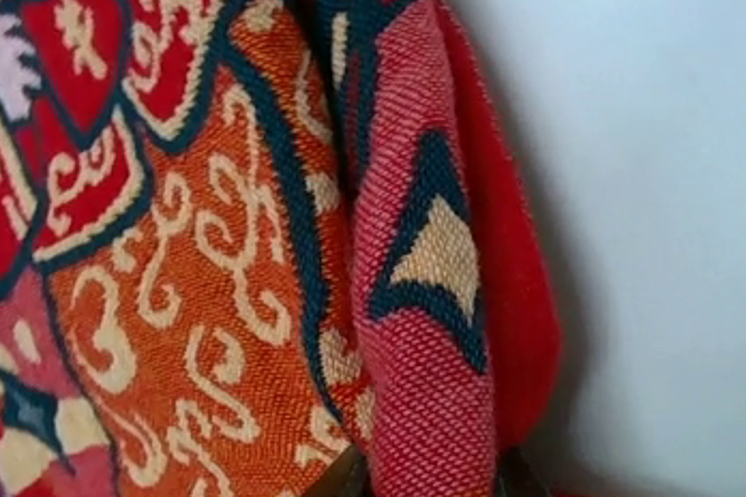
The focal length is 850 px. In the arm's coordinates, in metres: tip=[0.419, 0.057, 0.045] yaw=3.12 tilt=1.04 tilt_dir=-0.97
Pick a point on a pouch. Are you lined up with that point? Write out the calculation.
Pouch: at (185, 255)
Spot straight below the gripper: (484, 445)
Offset right in the picture ≈ -0.037 m
Offset up in the picture ≈ 0.035 m
Picture right, in the arm's axes = (cos(yaw), sin(yaw)) = (cos(3.12), sin(3.12)) = (-1.000, 0.022)
Picture up, in the arm's axes = (-sin(yaw), cos(yaw)) = (-0.022, -1.000)
Move = offset right * picture right + offset up * picture up = -0.037 * (-1.000, 0.022) + 0.035 * (-0.022, -1.000) = (0.036, -0.036) m
Goal = tip + move = (0.419, 0.057) + (0.036, -0.036) = (0.455, 0.021) m
Length of the move = sqrt(0.036^2 + (-0.036)^2) = 0.051 m
Lined up (within 0.02 m)? 0.051 >= 0.02, so no
